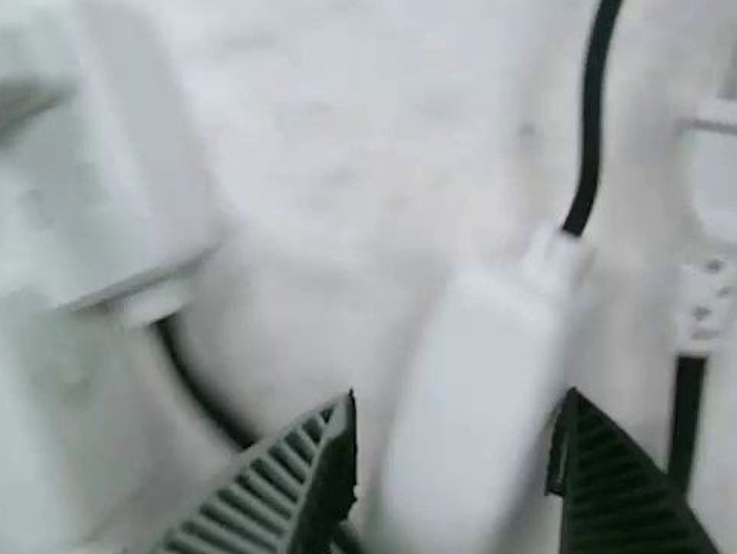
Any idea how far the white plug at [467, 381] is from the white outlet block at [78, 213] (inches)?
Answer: approx. 2.9in
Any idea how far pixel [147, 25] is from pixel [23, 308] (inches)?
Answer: approx. 2.2in
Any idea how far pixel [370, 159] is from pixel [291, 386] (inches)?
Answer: approx. 2.0in
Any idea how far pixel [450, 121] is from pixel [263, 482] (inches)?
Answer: approx. 2.7in
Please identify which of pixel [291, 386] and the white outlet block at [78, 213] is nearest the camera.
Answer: the white outlet block at [78, 213]
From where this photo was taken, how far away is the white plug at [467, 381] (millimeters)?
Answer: approx. 124mm
